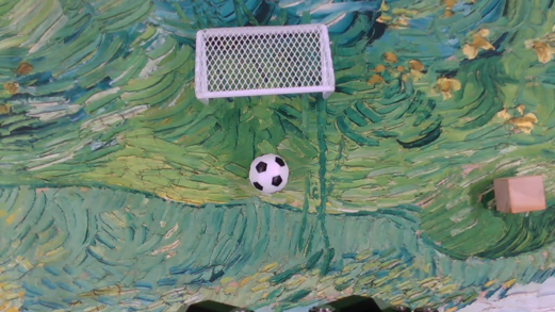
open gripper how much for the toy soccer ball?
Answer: 3.3 centimeters.
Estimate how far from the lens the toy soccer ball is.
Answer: 41.2 centimeters.
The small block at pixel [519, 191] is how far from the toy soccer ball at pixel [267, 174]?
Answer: 21.9 centimeters.
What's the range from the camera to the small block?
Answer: 42.0 centimeters.
